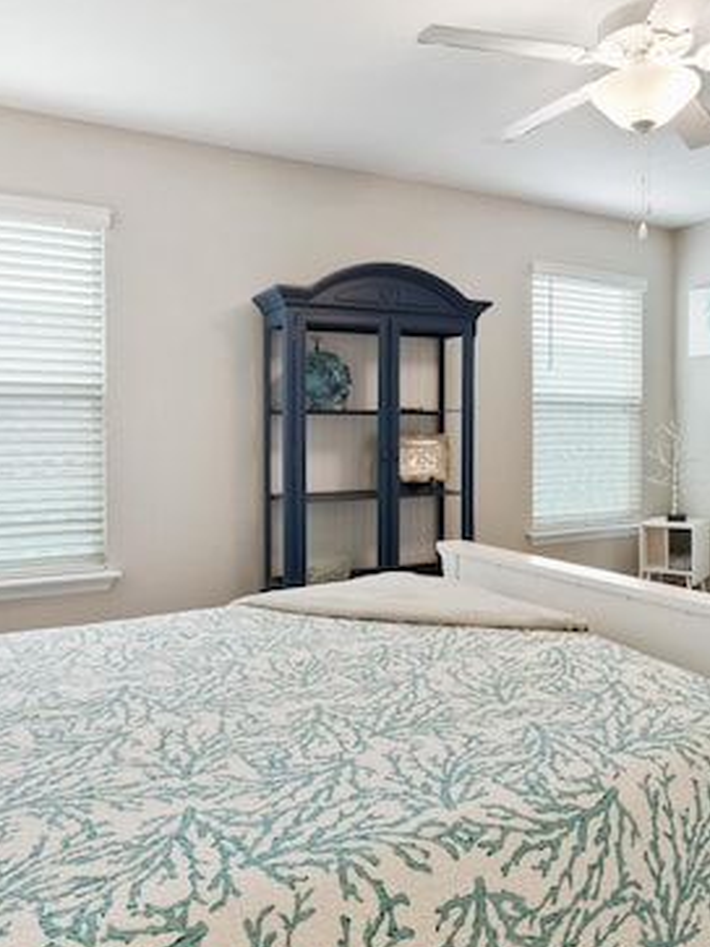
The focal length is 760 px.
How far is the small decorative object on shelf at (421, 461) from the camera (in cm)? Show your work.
Opposite edges: (424, 434), (424, 483)
Actual size ≈ 24.6 cm
Apparent size = 483 - 434 = 49 px
Distance = focal length × actual size / apparent size = 760 × 24.6 / 49 = 381.6 cm
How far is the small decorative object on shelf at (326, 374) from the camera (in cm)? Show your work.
Opposite edges: (317, 338), (317, 410)
Actual size ≈ 33.9 cm
Apparent size = 410 - 338 = 72 px
Distance = focal length × actual size / apparent size = 760 × 33.9 / 72 = 357.8 cm
